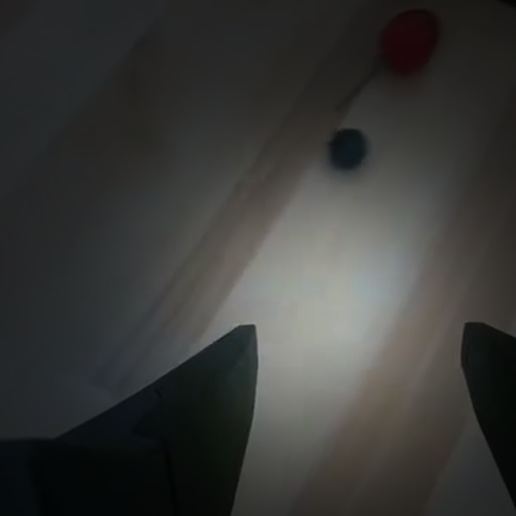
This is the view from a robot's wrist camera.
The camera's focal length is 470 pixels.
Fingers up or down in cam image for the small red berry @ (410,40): up
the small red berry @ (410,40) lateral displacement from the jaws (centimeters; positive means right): +2.5
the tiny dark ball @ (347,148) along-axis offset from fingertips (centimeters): 8.1
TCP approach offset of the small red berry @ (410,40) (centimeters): 9.7
